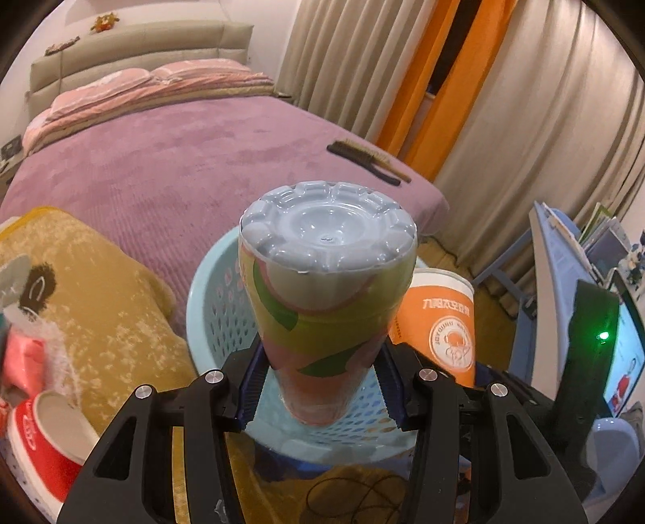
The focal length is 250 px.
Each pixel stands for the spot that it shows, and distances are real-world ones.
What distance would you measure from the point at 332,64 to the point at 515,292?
89.14 inches

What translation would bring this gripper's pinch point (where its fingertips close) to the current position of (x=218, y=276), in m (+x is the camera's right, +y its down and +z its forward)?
(-0.092, -0.027, 0.076)

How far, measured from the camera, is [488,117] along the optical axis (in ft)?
3.415

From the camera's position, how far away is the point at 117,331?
114 millimetres

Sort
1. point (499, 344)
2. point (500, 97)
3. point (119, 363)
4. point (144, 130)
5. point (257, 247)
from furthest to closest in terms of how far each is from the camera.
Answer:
point (499, 344)
point (500, 97)
point (144, 130)
point (119, 363)
point (257, 247)

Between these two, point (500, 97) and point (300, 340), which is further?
point (500, 97)

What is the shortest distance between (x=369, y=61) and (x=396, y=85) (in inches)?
12.38

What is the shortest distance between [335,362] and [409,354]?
0.098 feet

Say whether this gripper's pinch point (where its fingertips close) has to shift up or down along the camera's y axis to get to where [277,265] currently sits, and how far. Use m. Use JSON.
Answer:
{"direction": "up", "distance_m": 0.035}

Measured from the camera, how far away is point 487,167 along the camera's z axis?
1.208 meters

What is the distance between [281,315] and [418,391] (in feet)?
0.168

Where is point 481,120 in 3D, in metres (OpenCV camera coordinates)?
(0.968, -0.897, 1.084)

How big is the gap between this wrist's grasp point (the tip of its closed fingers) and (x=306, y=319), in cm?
6.6

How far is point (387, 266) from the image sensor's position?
0.062 meters

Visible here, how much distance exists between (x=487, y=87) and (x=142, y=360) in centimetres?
183.4

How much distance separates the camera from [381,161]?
0.953 meters

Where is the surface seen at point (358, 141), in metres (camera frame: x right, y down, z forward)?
(0.178, -0.632, 1.118)

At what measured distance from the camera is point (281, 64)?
1921 millimetres

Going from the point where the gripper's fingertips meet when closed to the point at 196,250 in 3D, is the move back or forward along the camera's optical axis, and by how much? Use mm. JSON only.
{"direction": "forward", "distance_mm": 288}

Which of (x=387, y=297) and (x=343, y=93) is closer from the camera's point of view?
(x=387, y=297)

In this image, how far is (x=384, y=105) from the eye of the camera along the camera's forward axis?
1.467m

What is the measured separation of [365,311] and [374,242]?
0.063 feet

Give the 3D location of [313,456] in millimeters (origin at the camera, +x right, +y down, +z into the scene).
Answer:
(-5, 110, 114)

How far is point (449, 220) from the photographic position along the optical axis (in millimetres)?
1569

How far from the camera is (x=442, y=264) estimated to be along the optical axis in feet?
5.188

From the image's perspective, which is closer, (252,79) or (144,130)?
(144,130)

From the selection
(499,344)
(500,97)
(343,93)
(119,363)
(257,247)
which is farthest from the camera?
(343,93)
